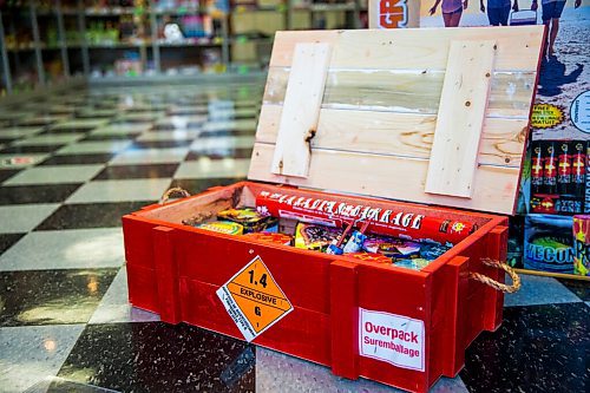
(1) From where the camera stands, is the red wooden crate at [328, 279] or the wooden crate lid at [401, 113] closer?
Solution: the red wooden crate
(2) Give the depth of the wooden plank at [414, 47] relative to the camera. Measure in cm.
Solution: about 188.7 cm
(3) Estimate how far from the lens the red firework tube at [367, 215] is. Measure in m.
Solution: about 1.844 m
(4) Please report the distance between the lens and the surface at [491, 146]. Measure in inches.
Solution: about 69.4 in
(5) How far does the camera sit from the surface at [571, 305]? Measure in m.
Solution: about 1.796 m
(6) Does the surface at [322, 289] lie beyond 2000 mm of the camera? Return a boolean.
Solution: false
